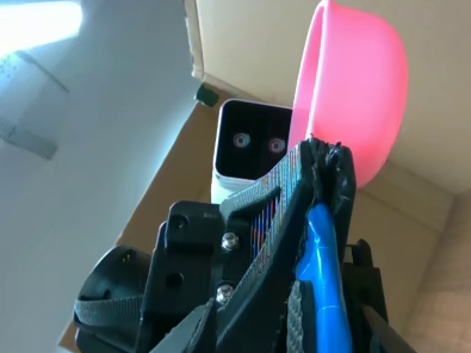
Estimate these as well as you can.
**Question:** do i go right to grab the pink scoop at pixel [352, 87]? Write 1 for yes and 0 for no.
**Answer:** 1

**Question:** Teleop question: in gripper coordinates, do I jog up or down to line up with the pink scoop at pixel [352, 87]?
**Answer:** Up.

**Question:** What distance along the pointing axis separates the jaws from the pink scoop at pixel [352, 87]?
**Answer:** 0.052 m.

